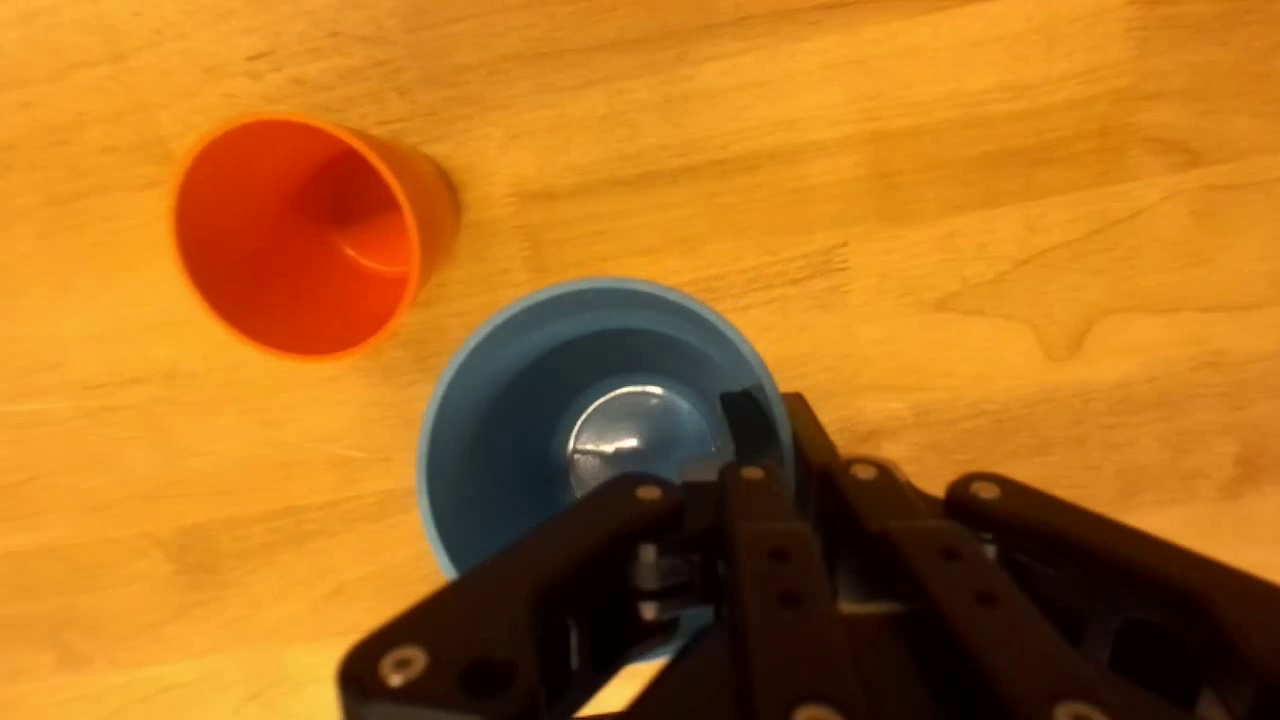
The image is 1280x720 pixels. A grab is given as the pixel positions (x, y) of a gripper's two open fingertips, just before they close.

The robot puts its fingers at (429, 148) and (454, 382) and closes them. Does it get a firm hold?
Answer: No

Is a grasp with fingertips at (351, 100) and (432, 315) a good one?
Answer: Yes

